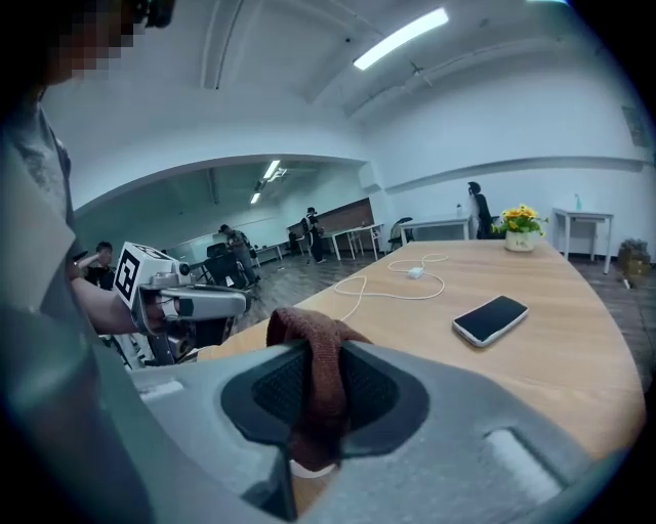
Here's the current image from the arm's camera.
Prompt: Is the point at [454, 149] or is the point at [252, 189] the farther one from the camera? Answer in a sentence.
Response: Between the point at [454, 149] and the point at [252, 189], the object deeper in the scene is the point at [252, 189].

Prompt: What distance is the point at [285, 270] from the camera at? Roughly is fine. Answer in a sentence.
Response: The depth at the point at [285, 270] is 442 cm.

Prompt: ok so the point at [360, 305] and the point at [446, 136], which one is further away from the camera in this shot
Answer in a sentence.
Response: Of the point at [360, 305] and the point at [446, 136], the one with the larger depth is the point at [446, 136].

Prompt: Please report the distance between the lens and the point at [318, 290]. Roughly is fine. Answer in a sentence.
Response: The photo places the point at [318, 290] at a depth of 253 cm.

Prompt: Compute the depth of the point at [422, 214] in camera coordinates. Roughly is fine. Answer in a sentence.
Response: By my estimate, the point at [422, 214] is 272 cm from the camera.

